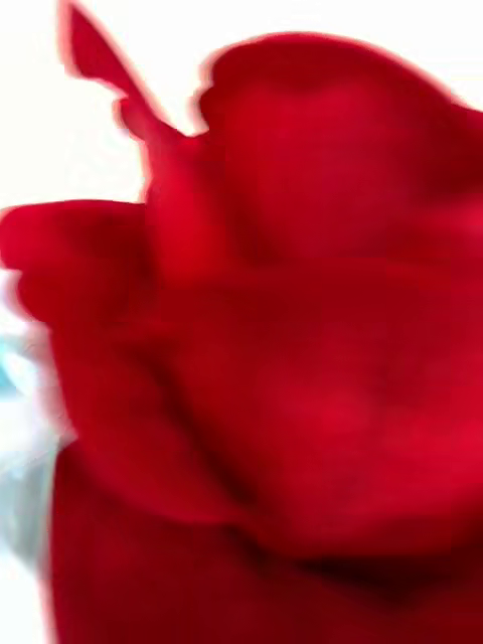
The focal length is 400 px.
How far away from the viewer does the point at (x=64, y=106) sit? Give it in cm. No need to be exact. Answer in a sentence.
Judging by eye, the point at (x=64, y=106) is 9 centimeters from the camera.
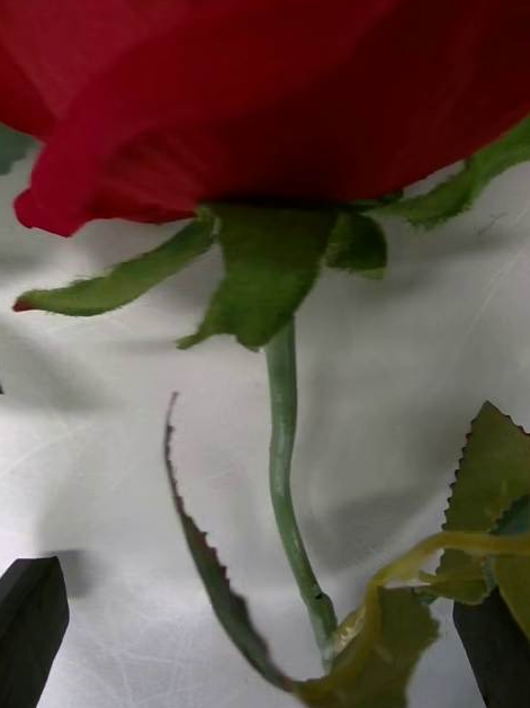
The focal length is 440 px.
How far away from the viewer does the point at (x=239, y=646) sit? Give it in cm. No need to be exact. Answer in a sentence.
Judging by eye, the point at (x=239, y=646) is 11 centimeters from the camera.
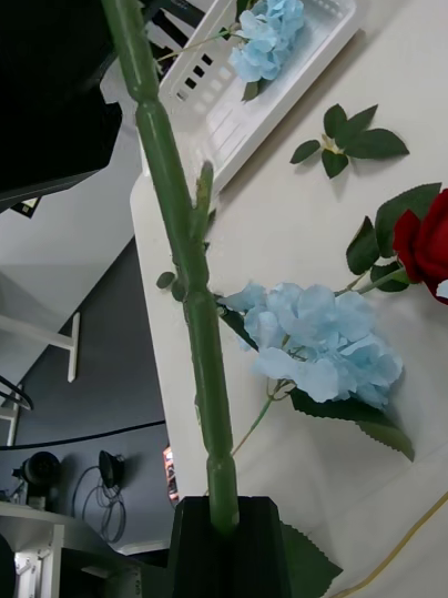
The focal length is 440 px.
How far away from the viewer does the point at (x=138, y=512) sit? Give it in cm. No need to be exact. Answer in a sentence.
Judging by eye, the point at (x=138, y=512) is 191 centimeters from the camera.
